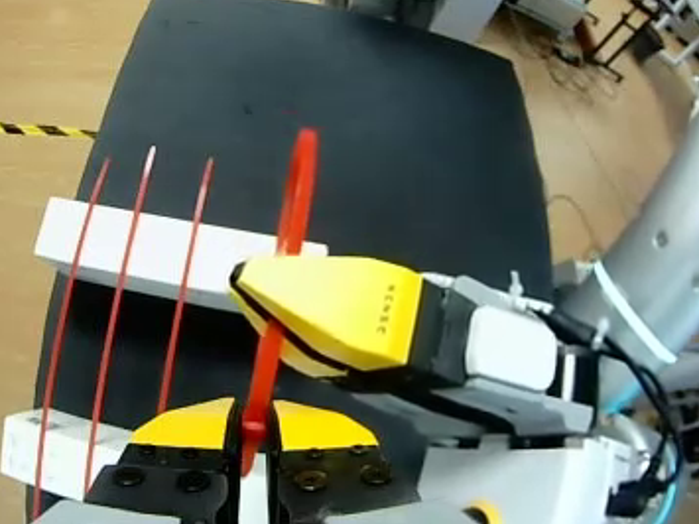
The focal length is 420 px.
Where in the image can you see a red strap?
(290,231)

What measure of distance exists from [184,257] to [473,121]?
0.511 m

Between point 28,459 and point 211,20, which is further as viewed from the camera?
point 211,20

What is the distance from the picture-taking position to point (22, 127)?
112.0cm

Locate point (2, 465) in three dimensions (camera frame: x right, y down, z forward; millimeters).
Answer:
(-299, 203, 249)

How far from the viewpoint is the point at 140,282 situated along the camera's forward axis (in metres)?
0.350

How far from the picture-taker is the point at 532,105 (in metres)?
1.861

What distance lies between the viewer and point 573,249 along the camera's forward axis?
1685 millimetres

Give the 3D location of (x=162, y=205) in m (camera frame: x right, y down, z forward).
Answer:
(-0.226, -0.067, 0.466)

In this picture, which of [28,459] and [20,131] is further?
[20,131]

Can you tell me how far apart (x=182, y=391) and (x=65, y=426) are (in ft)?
0.459

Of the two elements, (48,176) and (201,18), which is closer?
(201,18)

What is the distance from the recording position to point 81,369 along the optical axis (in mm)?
391

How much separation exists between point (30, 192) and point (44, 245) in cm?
111.2

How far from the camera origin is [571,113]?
195.6 centimetres

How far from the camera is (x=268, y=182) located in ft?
1.689

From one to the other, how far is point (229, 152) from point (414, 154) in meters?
0.263

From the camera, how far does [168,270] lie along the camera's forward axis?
346mm
